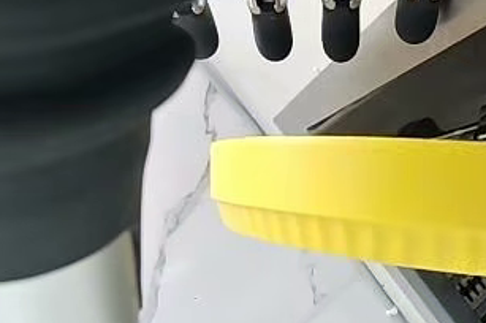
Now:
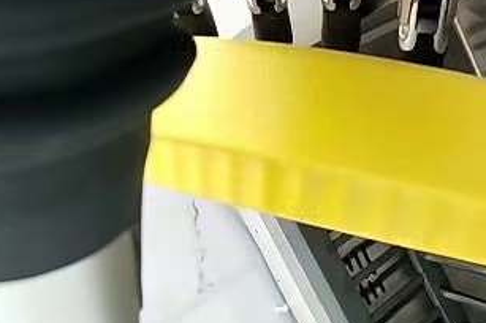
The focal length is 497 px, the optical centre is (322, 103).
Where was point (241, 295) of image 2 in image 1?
[353, 302]
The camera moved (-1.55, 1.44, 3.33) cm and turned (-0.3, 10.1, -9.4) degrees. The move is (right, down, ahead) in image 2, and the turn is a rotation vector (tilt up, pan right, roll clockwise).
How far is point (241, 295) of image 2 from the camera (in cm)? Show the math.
In image 1: (353, 302)
Lens distortion: small
With the camera's turn undone = (353, 302) rotated by (0.3, -10.1, 9.4) degrees = (232, 296)
Shift in x = 232 - 241 = -9 px, too small to triangulate
Depth ≈ 50.5 cm
